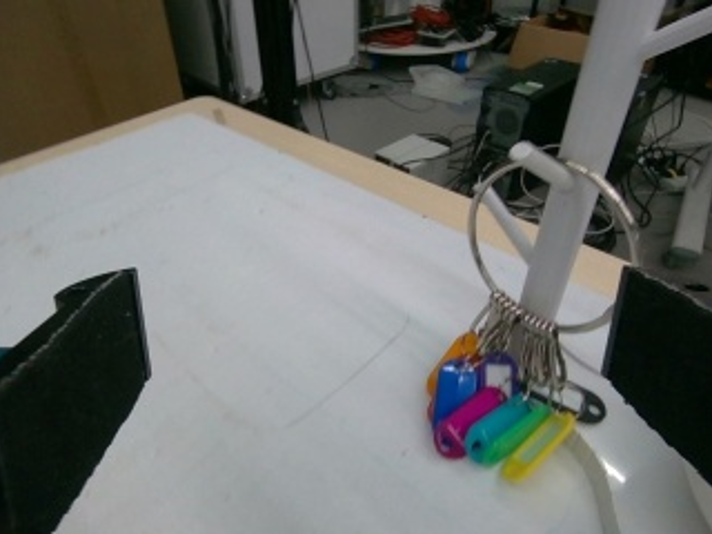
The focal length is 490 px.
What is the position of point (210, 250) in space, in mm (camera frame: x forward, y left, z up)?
(402, 124, 14)

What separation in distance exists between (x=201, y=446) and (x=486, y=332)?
0.563 ft

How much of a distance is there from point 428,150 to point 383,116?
0.700m

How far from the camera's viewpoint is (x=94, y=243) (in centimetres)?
41.1

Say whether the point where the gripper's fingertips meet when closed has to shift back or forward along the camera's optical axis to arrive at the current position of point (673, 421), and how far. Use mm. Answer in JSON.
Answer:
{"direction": "back", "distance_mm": 33}

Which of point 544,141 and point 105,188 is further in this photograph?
point 544,141

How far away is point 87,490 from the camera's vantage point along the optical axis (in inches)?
9.48

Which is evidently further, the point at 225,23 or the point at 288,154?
the point at 225,23

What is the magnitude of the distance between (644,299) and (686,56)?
2869 mm

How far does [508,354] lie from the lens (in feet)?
0.891

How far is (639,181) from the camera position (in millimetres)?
1789

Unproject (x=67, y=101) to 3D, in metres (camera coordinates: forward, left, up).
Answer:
(1.656, 1.034, 0.596)

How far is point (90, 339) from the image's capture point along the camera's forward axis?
0.067 m

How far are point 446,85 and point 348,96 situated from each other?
0.524m

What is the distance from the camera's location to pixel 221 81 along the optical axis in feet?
4.450

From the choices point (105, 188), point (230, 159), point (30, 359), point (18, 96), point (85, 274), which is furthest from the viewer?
point (18, 96)

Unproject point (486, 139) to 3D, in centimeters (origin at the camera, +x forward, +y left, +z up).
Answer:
(162.6, -42.6, 42.2)

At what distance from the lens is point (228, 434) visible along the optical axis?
0.268 meters

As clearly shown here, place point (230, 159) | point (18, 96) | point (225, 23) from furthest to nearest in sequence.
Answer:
point (18, 96)
point (225, 23)
point (230, 159)

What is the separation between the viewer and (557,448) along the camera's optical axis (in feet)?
0.860

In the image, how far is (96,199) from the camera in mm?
469

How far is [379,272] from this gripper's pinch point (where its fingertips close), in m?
0.265

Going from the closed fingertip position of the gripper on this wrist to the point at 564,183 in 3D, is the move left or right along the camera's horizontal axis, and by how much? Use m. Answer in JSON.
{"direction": "right", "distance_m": 0.086}

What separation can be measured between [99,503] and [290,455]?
10.0cm

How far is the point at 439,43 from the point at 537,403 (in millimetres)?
2782

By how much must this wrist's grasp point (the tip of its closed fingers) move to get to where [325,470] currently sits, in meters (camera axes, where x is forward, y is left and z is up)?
(0.139, 0.017, -0.100)
